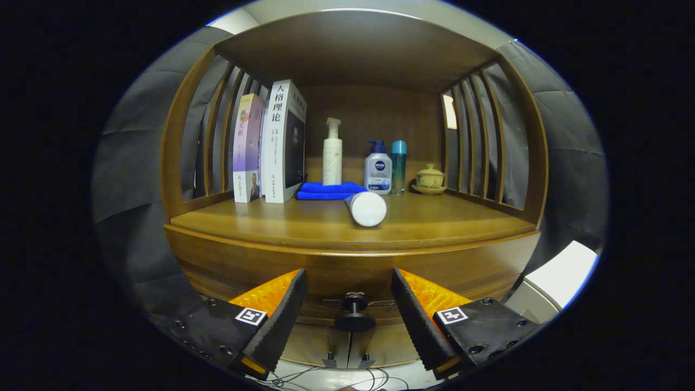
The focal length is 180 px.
> First claim: the slim teal bottle at (399,147) is closer to the camera than the white tube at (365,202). Second claim: the white tube is closer to the camera than the slim teal bottle at (399,147). Which should be accepted, the second claim or the first claim?
the second claim
> Scanning upward from the bottom edge of the image, which of the white tube or the white pump bottle at (332,143) do you hit first?
the white tube
